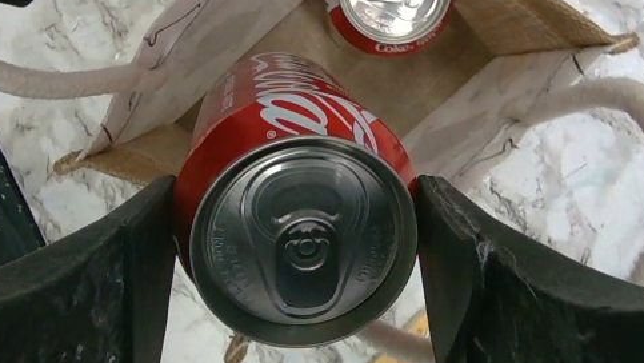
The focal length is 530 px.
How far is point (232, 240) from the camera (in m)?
0.12
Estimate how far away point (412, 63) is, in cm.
36.4
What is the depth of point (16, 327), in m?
0.06
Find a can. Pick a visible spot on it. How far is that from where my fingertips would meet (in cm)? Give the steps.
Where the fingertips would meet: at (301, 184), depth ≈ 14.9 cm
Can: at (298, 224), depth ≈ 11.7 cm
Ahead = object depth − fingertip depth = 11.7 − 14.9 = -3.2 cm
Right of the fingertips ≈ 0.1 cm
Down from the fingertips ≈ 0.5 cm
Total distance = √(ahead² + right² + down²) = √((-3.2)² + 0.1² + 0.5²) = 3.2 cm
